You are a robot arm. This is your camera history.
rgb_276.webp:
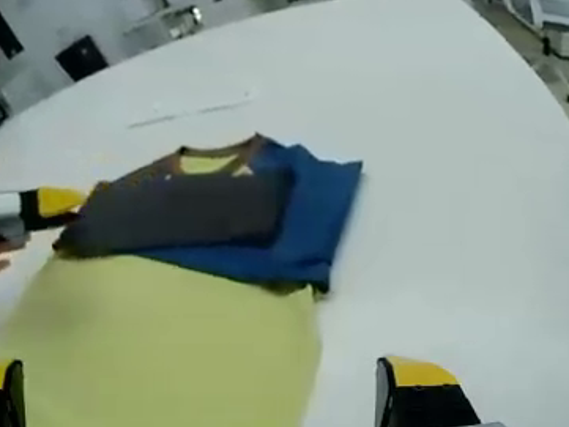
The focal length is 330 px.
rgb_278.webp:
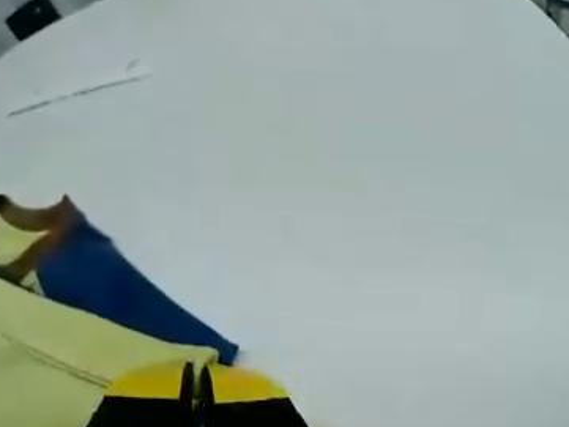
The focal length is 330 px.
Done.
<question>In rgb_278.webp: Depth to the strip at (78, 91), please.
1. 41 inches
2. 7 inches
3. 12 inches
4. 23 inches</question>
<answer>3.</answer>
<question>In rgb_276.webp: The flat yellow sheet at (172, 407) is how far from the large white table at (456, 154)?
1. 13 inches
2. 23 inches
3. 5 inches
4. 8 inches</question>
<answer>1.</answer>
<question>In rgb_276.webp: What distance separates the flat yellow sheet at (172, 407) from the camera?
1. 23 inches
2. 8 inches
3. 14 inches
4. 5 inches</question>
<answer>2.</answer>
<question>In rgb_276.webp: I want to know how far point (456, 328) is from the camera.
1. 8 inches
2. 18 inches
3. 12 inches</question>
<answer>1.</answer>
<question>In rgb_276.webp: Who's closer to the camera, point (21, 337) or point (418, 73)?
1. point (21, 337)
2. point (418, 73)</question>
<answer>1.</answer>
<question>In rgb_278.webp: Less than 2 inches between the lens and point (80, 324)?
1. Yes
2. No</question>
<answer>2.</answer>
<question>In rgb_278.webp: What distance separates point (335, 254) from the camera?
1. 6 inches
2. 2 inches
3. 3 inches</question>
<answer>1.</answer>
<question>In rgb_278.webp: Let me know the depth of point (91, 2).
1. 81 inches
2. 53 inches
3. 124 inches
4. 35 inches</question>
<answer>1.</answer>
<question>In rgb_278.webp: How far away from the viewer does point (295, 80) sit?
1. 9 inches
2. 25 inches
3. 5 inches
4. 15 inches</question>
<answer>1.</answer>
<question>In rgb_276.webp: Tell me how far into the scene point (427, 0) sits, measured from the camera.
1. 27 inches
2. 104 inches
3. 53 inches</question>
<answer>1.</answer>
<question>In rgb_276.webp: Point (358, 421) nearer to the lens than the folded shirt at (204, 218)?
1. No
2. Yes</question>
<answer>2.</answer>
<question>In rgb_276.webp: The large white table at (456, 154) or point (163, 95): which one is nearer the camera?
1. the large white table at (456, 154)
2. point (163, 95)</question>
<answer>1.</answer>
